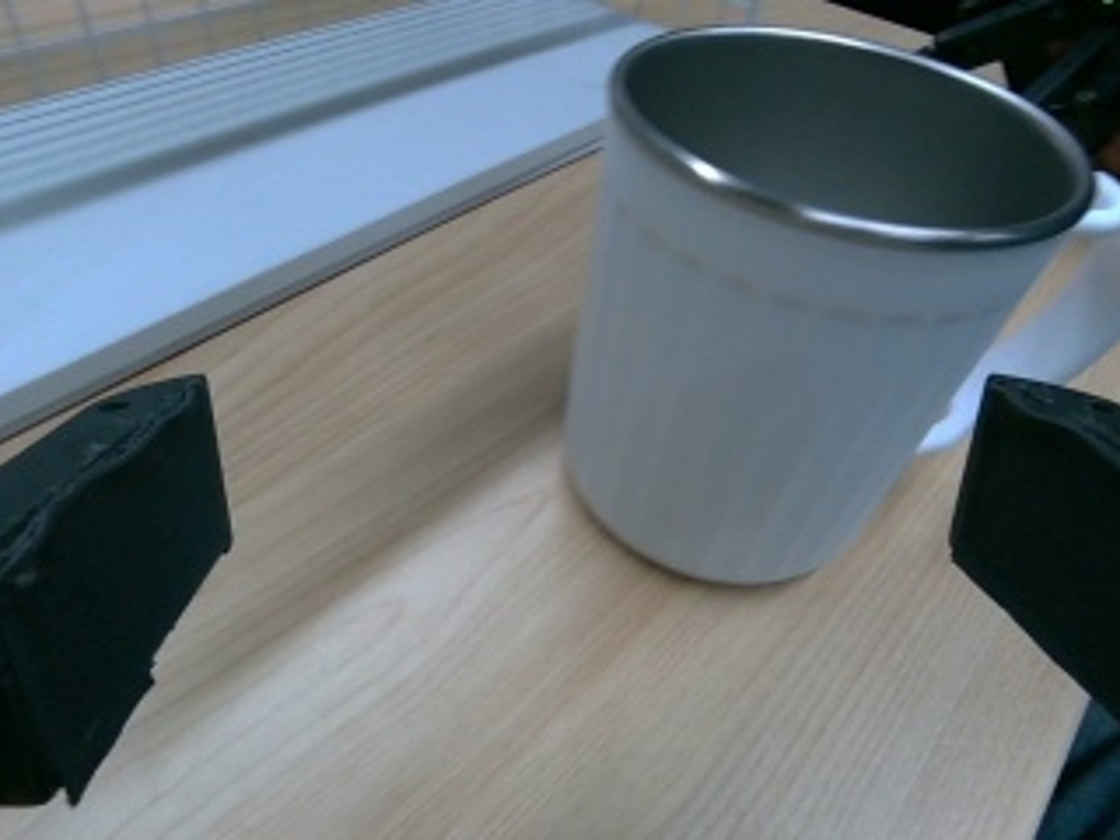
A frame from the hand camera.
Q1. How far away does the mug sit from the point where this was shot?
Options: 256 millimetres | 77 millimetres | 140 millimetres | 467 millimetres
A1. 140 millimetres

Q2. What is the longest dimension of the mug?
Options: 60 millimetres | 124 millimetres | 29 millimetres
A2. 124 millimetres

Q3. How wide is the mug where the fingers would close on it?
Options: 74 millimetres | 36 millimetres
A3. 74 millimetres

